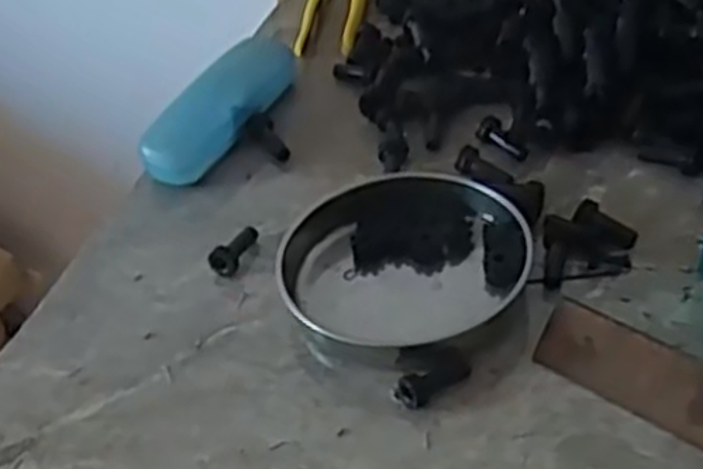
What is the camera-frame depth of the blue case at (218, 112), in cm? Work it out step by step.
Opposite edges: (150, 176), (283, 42)
Real span across the line of sight ≈ 13.2 cm
Span in pixels = sqrt((283 - 150)^2 + (176 - 42)^2) = 189 px
Focal length ≈ 940 px
Distance from the camera = focal length * real span / span in pixels = 940 * 13.2 / 189 = 65.7 cm
